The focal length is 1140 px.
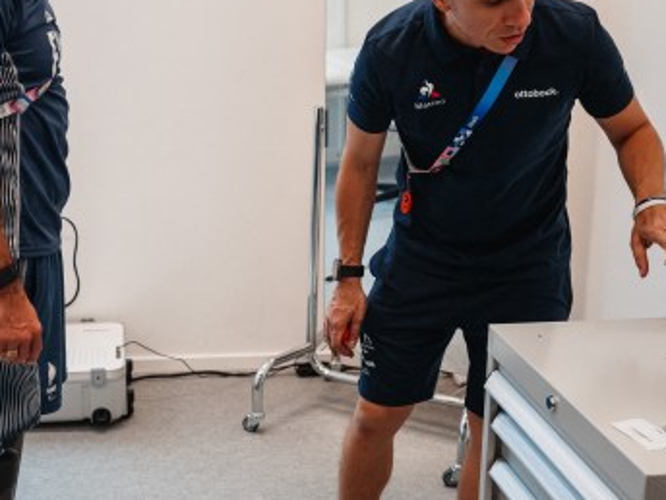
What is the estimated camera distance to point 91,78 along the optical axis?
10.9ft

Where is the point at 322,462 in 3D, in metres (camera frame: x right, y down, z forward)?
(-0.03, 0.55, 2.97)

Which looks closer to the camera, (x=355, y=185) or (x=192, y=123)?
(x=355, y=185)

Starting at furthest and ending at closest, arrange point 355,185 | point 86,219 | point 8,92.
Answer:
point 86,219 > point 355,185 > point 8,92

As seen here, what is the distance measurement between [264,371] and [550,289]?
124 cm

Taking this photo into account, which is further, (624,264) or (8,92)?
(624,264)

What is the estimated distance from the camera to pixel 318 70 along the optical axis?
134 inches

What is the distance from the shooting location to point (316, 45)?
3.40m

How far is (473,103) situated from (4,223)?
0.81 m

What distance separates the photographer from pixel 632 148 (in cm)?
198

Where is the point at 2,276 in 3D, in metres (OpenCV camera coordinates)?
(-0.52, 0.04, 1.75)

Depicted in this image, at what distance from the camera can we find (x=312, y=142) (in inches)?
136

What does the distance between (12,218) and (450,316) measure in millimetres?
794

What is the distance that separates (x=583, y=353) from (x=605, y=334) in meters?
0.10

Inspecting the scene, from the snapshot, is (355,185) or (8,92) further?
(355,185)

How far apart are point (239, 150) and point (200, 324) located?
0.56 m

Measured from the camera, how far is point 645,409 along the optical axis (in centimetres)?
142

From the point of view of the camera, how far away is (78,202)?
134 inches

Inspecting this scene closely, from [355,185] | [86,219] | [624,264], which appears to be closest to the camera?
[355,185]

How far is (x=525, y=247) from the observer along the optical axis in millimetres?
2047

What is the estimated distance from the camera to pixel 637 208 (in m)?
1.87

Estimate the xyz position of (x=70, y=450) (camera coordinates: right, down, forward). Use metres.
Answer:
(-0.70, 0.54, 3.02)

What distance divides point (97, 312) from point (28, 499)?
0.86m
